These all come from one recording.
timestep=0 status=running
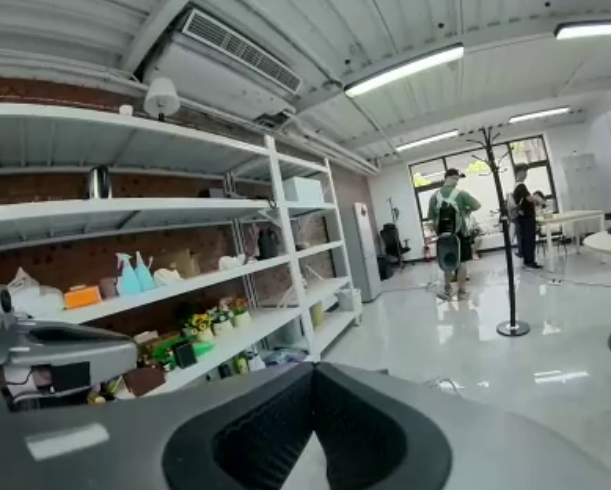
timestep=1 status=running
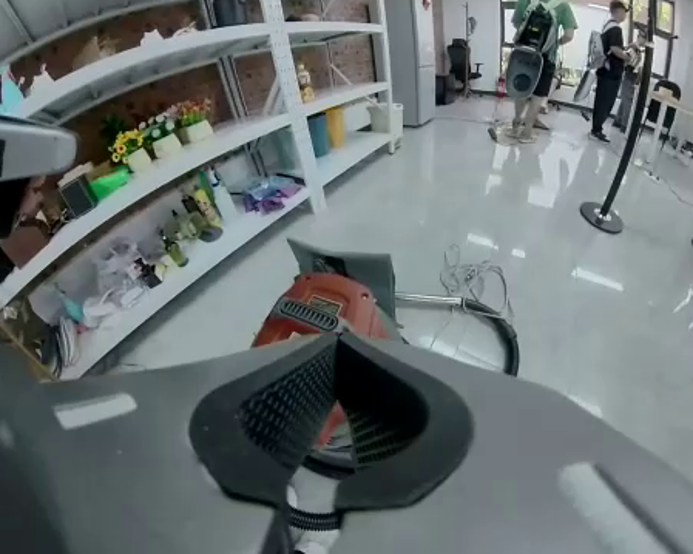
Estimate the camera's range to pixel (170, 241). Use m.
0.81

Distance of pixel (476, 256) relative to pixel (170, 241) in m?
1.27

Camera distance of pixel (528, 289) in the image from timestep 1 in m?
0.77

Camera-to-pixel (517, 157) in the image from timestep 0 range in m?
3.72

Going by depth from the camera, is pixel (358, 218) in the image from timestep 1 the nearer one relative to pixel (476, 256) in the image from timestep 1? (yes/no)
No.

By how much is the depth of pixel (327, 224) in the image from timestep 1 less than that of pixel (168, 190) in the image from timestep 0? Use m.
0.45

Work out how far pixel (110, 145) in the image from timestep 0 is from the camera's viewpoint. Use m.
1.04

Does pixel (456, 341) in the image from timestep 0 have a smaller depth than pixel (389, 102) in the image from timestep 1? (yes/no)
No.

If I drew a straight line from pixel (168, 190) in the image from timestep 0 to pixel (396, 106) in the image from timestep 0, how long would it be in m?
3.22

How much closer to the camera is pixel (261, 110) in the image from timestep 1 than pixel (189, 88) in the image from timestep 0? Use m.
0.44

